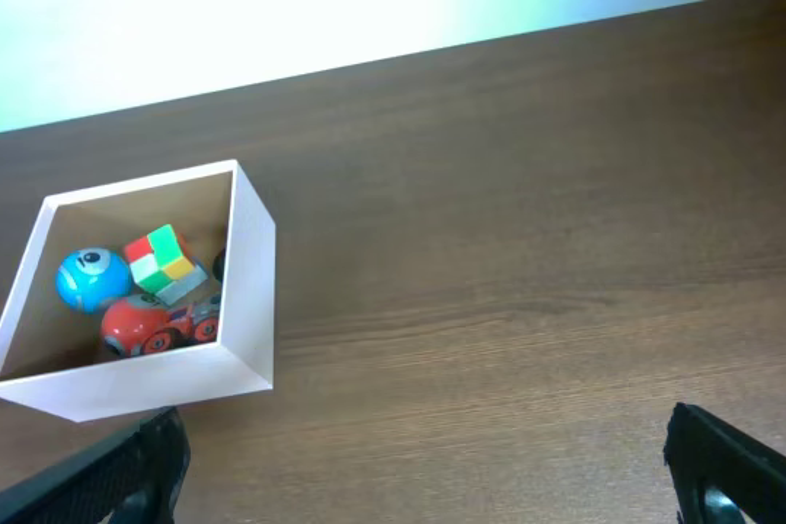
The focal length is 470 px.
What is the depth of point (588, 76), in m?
0.586
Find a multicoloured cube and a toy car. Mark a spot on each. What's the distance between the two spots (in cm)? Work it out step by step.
Multicoloured cube: at (168, 274), depth ≈ 45.4 cm
Toy car: at (146, 329), depth ≈ 41.3 cm
Difference in the image plane ≈ 4.8 cm
Depth difference = 45.4 − 41.3 = 4.1 cm
Total distance = √(difference in the image plane² + depth difference²) = √(4.8² + 4.1²) = 6.3 cm
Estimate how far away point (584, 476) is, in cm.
35.2
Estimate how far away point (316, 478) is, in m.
0.375
